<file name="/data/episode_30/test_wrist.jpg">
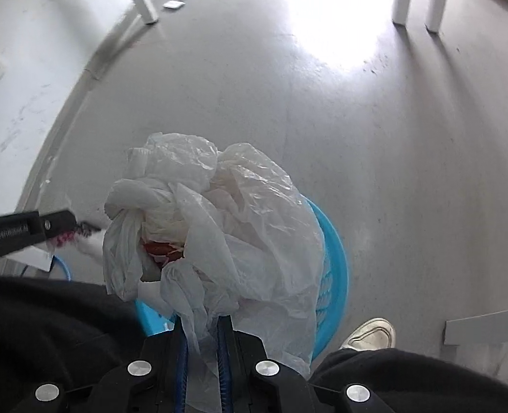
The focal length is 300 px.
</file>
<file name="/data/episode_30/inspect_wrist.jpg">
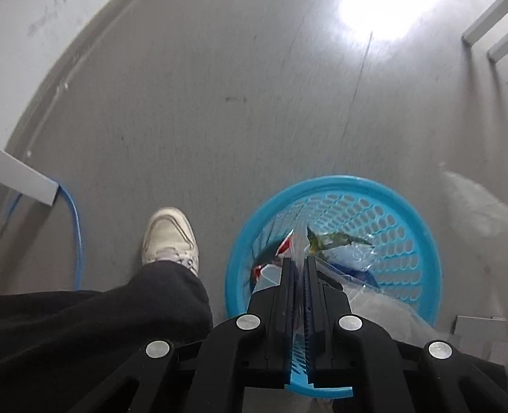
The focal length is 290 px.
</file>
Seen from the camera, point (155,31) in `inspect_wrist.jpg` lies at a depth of 62.2 cm.
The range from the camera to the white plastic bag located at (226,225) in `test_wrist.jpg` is 11.8 cm.
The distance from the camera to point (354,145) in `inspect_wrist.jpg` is 60.7 cm.
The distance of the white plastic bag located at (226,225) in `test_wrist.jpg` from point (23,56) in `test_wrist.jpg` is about 90.3 cm.
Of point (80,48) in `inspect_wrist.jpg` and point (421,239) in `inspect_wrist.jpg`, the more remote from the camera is point (80,48) in `inspect_wrist.jpg`.
